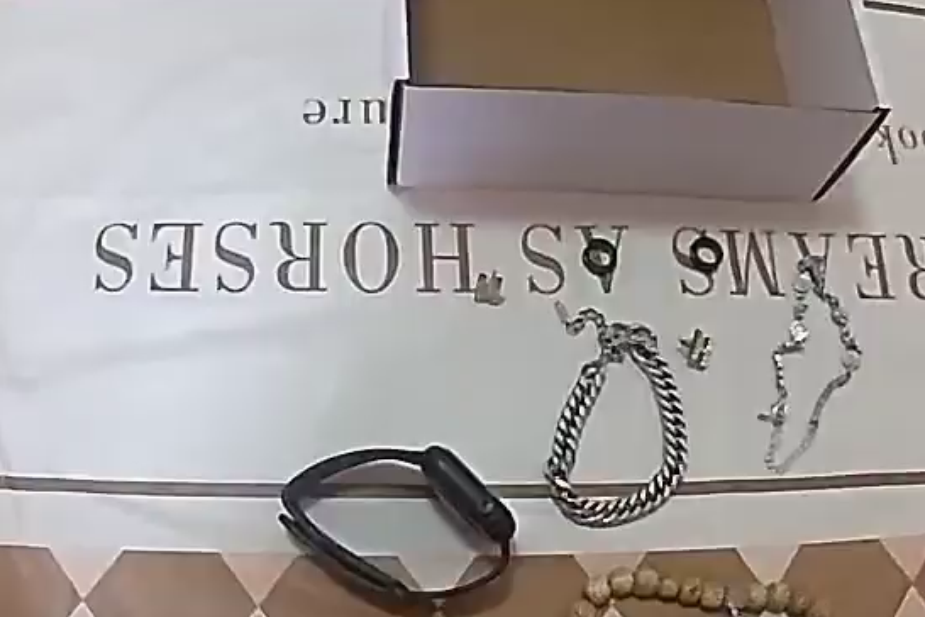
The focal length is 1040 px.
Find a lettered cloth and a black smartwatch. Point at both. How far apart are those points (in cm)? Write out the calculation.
Lettered cloth: at (117, 270), depth ≈ 39.3 cm
Black smartwatch: at (465, 499), depth ≈ 34.2 cm
Offset across the image ≈ 14.9 cm
Depth offset = 39.3 − 34.2 = 5.1 cm
Distance = √(offset across the image² + depth offset²) = √(14.9² + 5.1²) = 15.7 cm
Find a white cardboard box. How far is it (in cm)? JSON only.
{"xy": [634, 24], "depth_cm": 42.5}
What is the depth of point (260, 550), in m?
0.355
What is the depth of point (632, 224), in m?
0.395
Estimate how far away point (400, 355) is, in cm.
37.9
